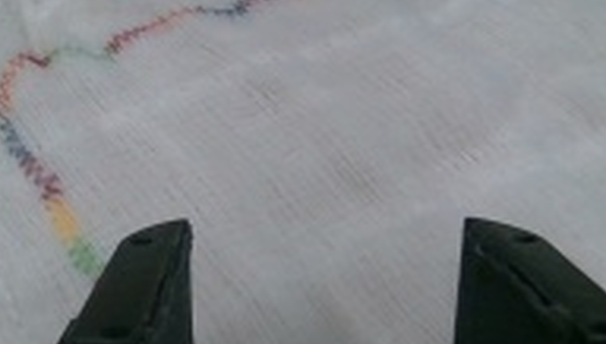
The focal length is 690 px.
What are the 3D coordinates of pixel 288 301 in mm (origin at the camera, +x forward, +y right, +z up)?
(133, -3, -25)

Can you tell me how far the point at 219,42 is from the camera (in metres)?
0.169

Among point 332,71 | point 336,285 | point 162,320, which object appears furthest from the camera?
point 332,71

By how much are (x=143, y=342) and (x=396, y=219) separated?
0.281 ft

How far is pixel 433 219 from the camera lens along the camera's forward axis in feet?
0.483

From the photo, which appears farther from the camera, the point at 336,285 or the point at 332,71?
the point at 332,71

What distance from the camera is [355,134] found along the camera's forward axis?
0.518 ft

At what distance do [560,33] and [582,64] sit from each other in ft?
0.037

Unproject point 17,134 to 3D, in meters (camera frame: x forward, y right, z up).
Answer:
(0.147, -0.062, 0.008)

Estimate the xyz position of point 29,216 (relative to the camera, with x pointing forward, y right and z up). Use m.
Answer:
(0.136, -0.056, -0.009)

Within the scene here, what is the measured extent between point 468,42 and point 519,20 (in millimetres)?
17

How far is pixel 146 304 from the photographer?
75 mm

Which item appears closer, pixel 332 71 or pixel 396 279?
pixel 396 279

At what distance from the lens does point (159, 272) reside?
8.3 cm

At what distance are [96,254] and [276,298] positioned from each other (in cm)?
3.7

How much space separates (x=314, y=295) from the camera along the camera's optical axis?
13.4 cm

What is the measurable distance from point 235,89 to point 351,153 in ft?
0.102

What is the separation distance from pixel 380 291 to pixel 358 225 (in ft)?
0.051

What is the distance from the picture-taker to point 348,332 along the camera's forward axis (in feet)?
0.428

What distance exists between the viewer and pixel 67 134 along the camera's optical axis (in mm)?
149

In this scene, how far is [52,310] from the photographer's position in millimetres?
126

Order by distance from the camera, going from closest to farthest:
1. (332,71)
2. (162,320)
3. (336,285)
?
(162,320), (336,285), (332,71)
